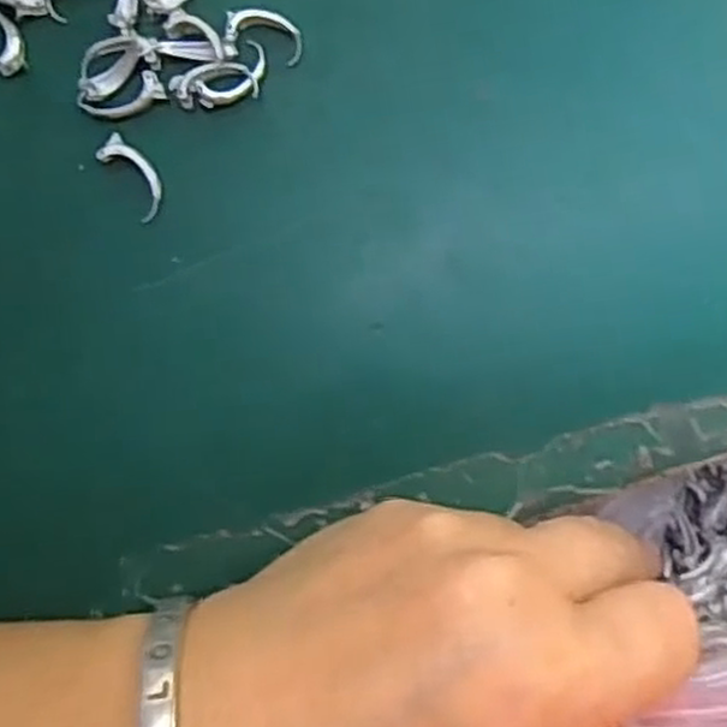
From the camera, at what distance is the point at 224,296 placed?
240 mm

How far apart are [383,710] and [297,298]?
10.5 centimetres

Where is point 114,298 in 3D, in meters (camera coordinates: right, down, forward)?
(-0.065, -0.018, 0.238)

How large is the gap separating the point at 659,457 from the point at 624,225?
0.200 feet

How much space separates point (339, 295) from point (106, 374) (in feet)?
0.214

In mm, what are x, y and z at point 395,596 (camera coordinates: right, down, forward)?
(7, 47, 187)

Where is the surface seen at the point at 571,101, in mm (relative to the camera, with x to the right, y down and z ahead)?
(55, -70, 226)

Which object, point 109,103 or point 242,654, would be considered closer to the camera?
point 242,654

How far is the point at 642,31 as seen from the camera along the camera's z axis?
0.224 m

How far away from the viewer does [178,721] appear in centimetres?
18.3

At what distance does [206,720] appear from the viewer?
0.603 feet

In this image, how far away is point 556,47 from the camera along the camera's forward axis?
0.226m

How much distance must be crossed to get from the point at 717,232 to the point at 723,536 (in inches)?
5.10

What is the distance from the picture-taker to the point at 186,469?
0.798 ft

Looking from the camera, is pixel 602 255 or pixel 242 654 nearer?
pixel 242 654

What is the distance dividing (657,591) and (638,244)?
88mm

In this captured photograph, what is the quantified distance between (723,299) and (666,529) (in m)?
0.111

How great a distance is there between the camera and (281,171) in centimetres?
23.4

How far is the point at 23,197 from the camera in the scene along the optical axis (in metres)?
0.235

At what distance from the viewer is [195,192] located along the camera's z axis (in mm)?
234
